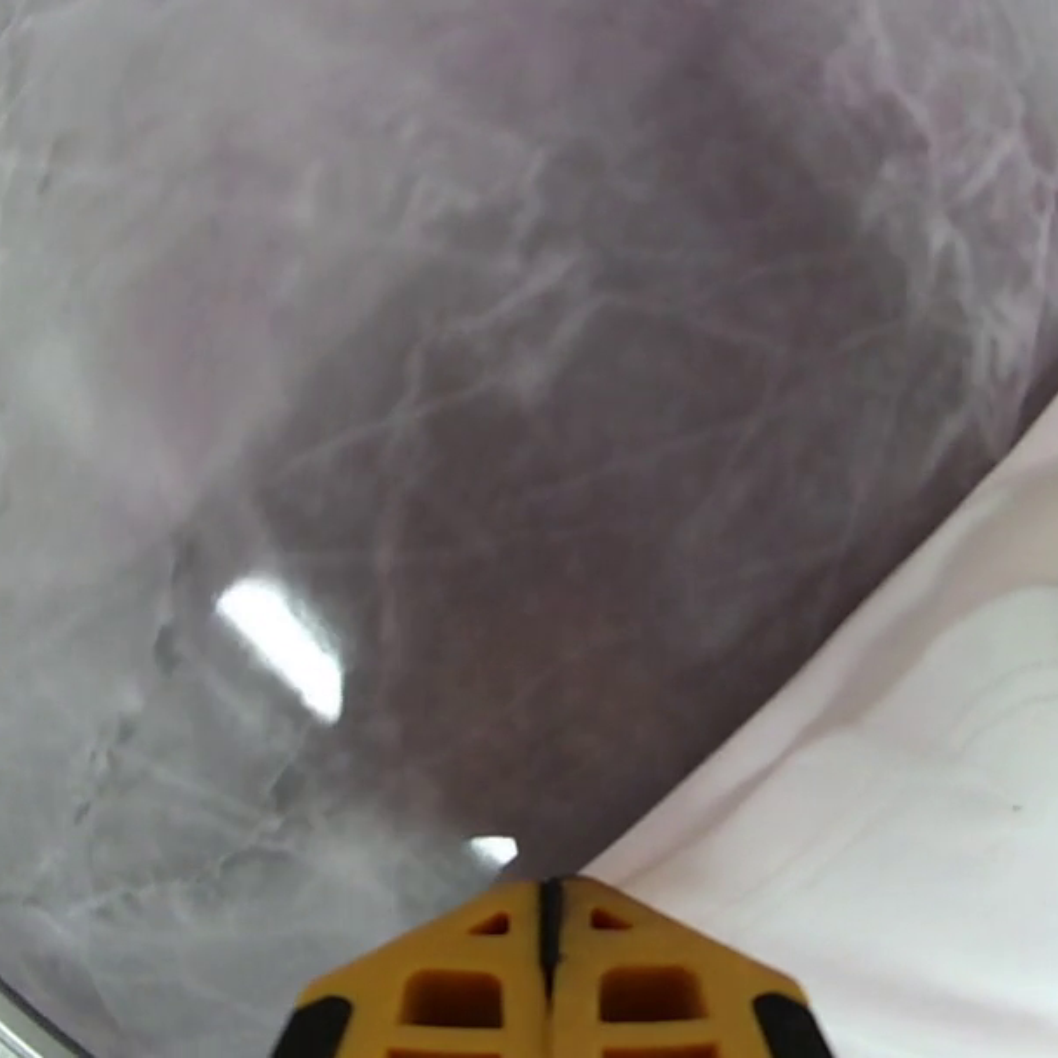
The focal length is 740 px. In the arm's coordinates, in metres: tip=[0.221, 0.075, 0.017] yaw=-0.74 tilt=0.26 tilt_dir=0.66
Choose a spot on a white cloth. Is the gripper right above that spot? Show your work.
White cloth: at (991, 829)
Spot straight below the gripper: (563, 849)
Error right in the image ≈ 0.074 m
Error up in the image ≈ -0.003 m
Image right, in the arm's axes = (cos(yaw), sin(yaw)) = (cos(-0.74), sin(-0.74)) = (0.738, -0.674)
Image up, in the arm's axes = (-sin(yaw), cos(yaw)) = (0.674, 0.738)
Move = error right × image right + error up × image up = 0.074 × (0.738, -0.674) + (-0.003) × (0.674, 0.738) = (0.053, -0.052) m
Goal = tip + move = (0.221, 0.075) + (0.053, -0.052) = (0.274, 0.023) m
Length of the move = √(0.053² + (-0.052)²) = 0.074 m
Lined up (within 0.02 m)? 0.074 ≥ 0.02, so no
